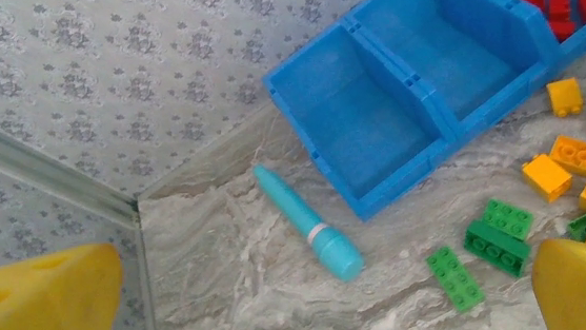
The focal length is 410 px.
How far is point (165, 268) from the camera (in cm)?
63.8
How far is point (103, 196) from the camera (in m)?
0.724
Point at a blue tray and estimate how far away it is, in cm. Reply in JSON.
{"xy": [443, 51], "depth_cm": 63.8}
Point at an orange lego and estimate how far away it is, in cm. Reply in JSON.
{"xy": [583, 158], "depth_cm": 46.2}
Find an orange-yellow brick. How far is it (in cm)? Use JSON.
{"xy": [543, 174], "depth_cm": 45.4}
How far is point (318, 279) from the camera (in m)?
0.528
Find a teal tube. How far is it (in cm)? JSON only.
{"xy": [332, 248], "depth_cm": 49.5}
